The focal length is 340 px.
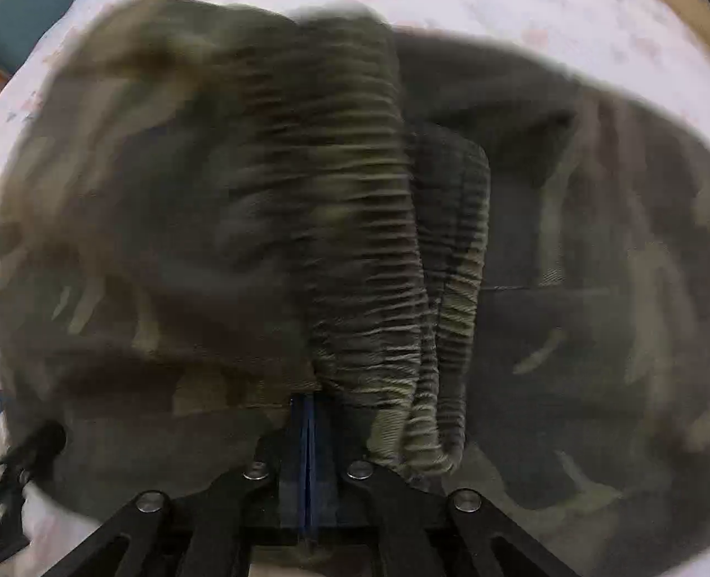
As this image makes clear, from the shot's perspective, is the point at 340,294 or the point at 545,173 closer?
the point at 340,294

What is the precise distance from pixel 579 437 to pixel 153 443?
0.169m

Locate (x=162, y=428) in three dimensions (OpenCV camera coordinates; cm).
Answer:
(-7.4, 5.4, 10.9)

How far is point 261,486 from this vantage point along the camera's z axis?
0.066 meters

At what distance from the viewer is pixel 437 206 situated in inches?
4.09

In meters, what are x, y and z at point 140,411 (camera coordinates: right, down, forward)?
(-0.086, 0.049, 0.112)

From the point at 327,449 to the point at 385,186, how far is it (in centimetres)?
7.0

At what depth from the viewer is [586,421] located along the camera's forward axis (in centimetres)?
10.2

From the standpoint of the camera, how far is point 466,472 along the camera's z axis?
0.340 feet

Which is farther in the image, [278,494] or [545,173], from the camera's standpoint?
[545,173]

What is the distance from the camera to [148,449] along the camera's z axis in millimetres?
107

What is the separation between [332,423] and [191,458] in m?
0.060

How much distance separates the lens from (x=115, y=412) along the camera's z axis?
0.113 metres

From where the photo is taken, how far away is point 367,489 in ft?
0.222

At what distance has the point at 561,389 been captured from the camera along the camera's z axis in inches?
4.20

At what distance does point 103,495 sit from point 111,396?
51 millimetres

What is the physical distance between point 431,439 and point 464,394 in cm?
2.0

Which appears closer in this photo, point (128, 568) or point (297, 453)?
point (128, 568)

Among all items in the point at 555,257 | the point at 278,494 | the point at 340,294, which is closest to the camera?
the point at 278,494

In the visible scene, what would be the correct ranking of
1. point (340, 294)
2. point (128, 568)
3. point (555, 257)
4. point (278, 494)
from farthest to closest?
1. point (555, 257)
2. point (340, 294)
3. point (278, 494)
4. point (128, 568)

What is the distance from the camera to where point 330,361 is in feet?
0.326

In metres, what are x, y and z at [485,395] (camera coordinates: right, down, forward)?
(0.047, 0.036, 0.109)
